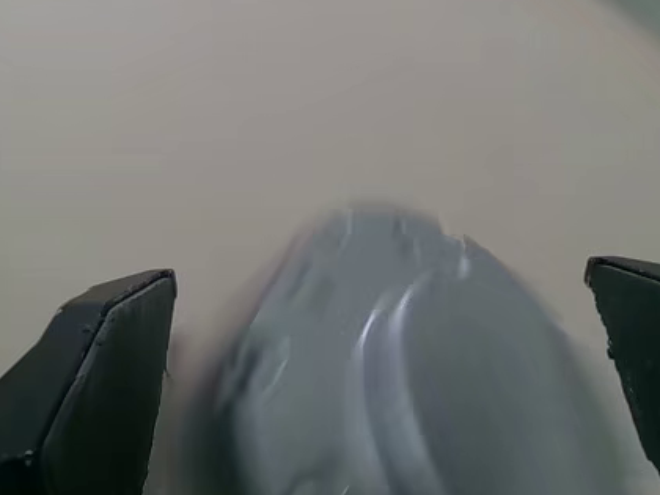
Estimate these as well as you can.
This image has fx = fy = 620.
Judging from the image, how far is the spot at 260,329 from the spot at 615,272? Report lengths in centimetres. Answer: 5.9
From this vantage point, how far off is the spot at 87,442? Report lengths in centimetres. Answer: 6.8
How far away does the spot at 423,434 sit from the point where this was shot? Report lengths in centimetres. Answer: 9.4
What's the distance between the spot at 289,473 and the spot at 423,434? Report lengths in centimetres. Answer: 2.1
